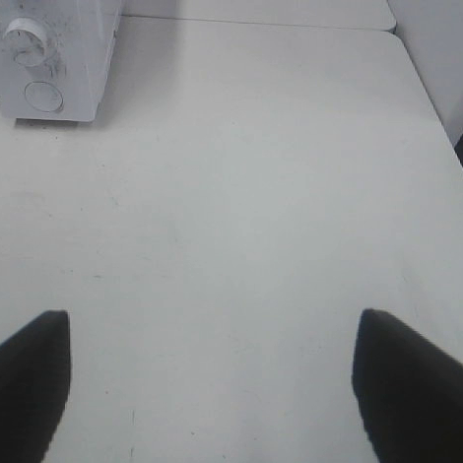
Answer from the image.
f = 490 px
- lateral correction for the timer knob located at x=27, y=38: Left by 0.151m
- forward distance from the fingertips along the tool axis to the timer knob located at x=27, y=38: 0.346m
